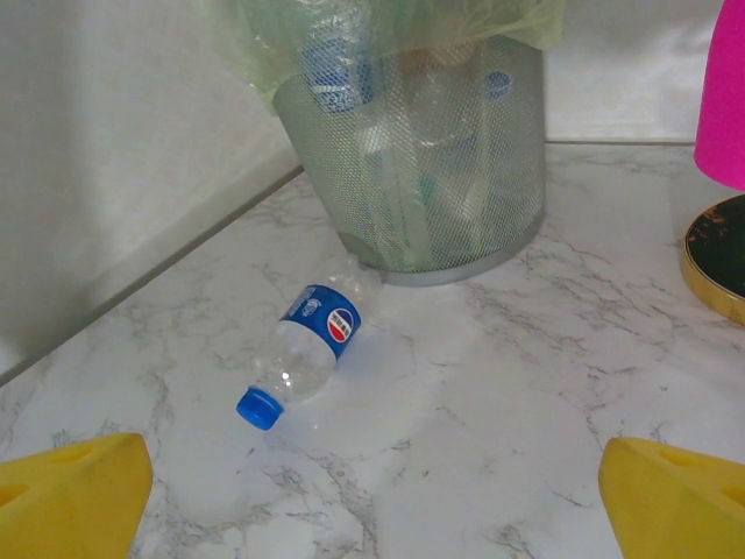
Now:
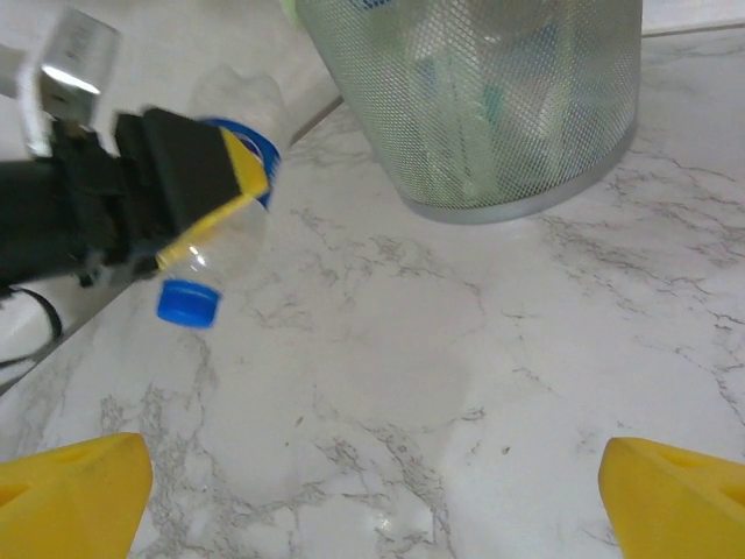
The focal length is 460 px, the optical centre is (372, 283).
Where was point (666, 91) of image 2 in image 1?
[568, 188]
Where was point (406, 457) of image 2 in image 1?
[344, 480]
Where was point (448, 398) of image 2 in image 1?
[382, 431]
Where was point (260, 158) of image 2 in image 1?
moved
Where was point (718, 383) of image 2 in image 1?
[587, 419]
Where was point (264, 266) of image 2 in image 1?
[224, 313]
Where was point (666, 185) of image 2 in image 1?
[562, 264]
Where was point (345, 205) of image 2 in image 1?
[302, 263]
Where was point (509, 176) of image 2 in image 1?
[440, 248]
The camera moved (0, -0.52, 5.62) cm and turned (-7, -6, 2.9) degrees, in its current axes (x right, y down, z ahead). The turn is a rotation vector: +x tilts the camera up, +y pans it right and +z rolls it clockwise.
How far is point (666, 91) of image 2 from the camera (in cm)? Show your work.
Same point in image 1: (568, 188)
Lens distortion: small
With the camera's turn undone = (568, 188) rotated by (7, 6, -2.9) degrees = (629, 109)
Shift in x = 629 − 666 = -37 px
Pixels from centre = 629 − 372 = 257 px
Depth = (focal length × move right − pixels from centre × move ahead) ÷ shift = (460 × 0 − 257 × 5.62) ÷ (-37) = (0 − 1444.34) ÷ (-37) = -1444.34 ÷ (-37) = 39.0 cm
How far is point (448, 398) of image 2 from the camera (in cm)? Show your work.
Same point in image 1: (382, 431)
Lens distortion: small
With the camera's turn undone = (382, 431) rotated by (7, 6, -2.9) degrees = (435, 370)
Shift in y = 370 − 398 = -28 px
Pixels from centre = 370 − 283 = 87 px
Depth = (focal length × move down − pixels from centre × move ahead) ÷ shift = (460 × (-0.52) − 87 × 5.62) ÷ (-28) = (-239.2 − 488.94) ÷ (-28) = -728.14 ÷ (-28) = 26.0 cm
